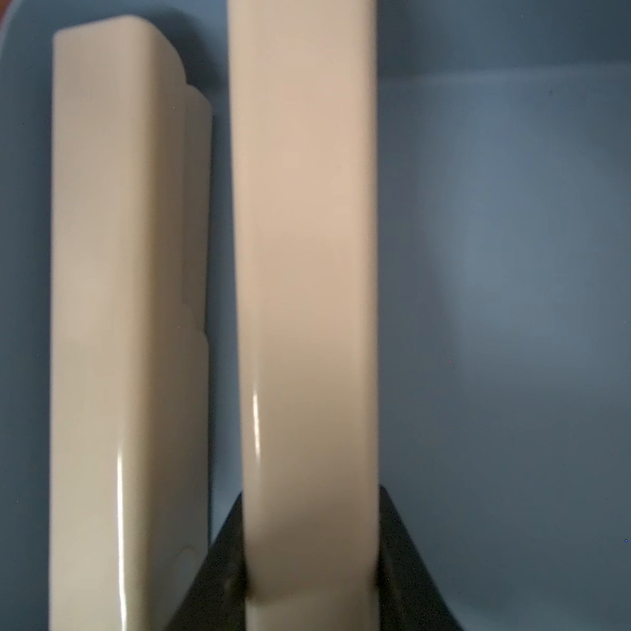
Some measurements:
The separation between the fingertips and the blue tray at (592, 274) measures 0.092 m.
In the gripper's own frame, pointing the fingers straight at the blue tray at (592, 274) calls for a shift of 0.070 m to the right and 0.055 m up.
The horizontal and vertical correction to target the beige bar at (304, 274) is 0.004 m to the left and 0.065 m up.
